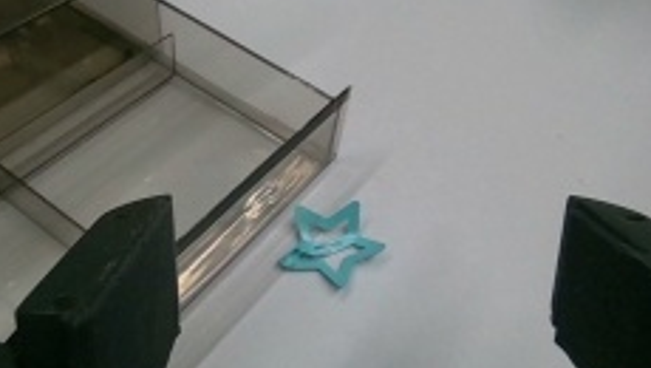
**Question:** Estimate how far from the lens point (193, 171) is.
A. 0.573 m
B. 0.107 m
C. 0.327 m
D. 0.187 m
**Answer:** D

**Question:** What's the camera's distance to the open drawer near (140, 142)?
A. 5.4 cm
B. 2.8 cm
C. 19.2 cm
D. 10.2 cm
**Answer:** C

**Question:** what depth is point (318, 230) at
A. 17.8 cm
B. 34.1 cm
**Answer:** A

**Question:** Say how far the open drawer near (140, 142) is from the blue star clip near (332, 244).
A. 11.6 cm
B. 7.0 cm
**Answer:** B

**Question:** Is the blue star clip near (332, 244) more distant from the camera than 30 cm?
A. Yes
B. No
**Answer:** B

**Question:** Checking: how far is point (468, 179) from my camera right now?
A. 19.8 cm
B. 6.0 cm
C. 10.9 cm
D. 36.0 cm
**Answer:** A

